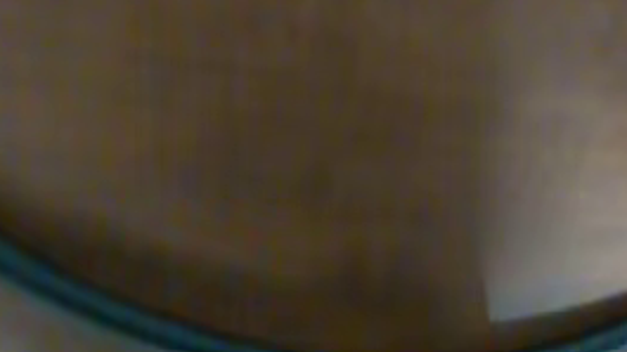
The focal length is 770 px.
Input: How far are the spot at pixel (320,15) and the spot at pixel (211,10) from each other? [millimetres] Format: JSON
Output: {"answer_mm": 11}
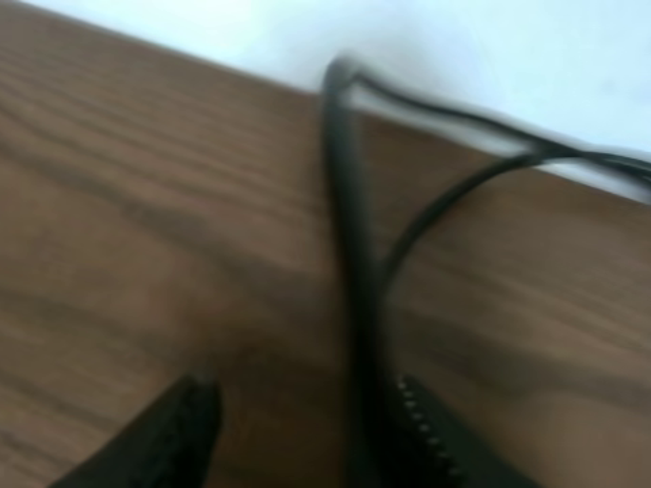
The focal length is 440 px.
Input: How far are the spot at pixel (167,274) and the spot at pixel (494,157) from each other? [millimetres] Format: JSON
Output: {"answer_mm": 137}
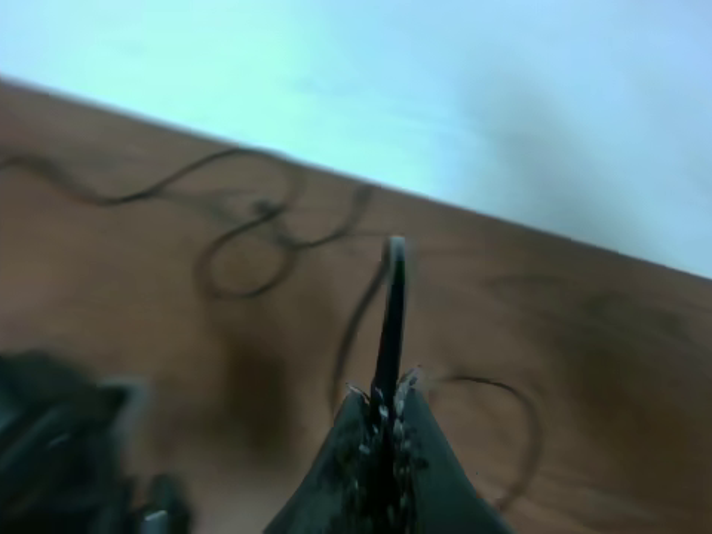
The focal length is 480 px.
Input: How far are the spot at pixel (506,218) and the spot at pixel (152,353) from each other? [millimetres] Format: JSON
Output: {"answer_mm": 485}
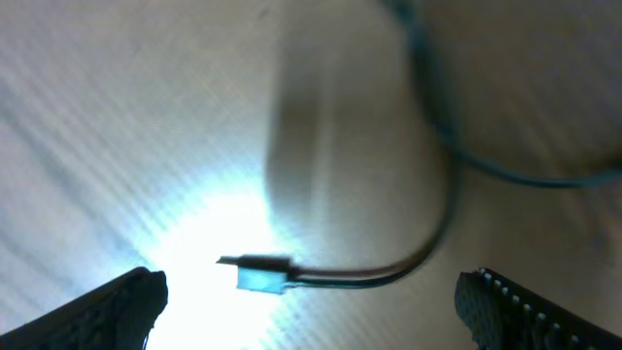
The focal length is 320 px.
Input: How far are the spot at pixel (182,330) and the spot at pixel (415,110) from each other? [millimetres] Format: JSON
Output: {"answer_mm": 179}
